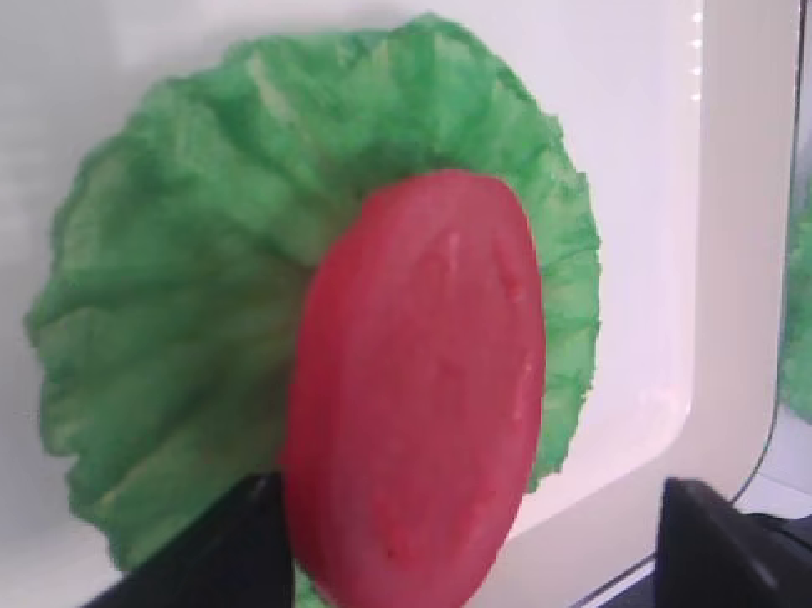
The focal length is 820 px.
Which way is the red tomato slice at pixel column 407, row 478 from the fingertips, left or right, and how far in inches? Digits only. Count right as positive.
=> -0.4
